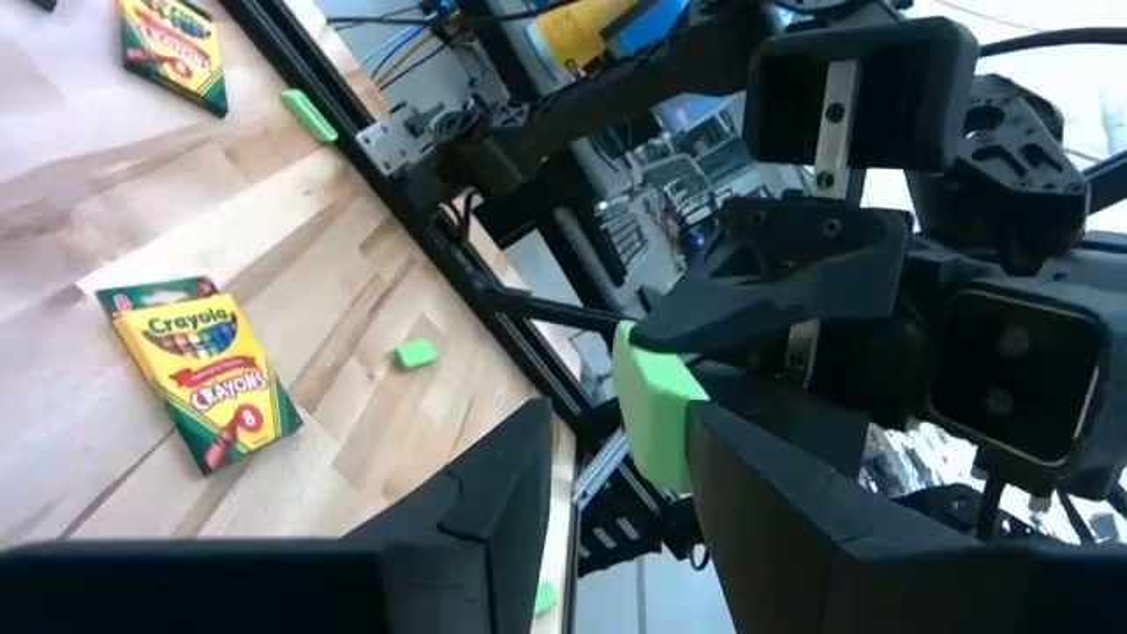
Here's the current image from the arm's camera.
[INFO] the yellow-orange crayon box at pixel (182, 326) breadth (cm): 6.9
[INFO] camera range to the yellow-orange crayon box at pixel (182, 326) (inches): 12.7
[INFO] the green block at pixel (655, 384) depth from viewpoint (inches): 4.5
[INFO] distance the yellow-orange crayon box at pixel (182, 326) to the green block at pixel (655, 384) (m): 0.318
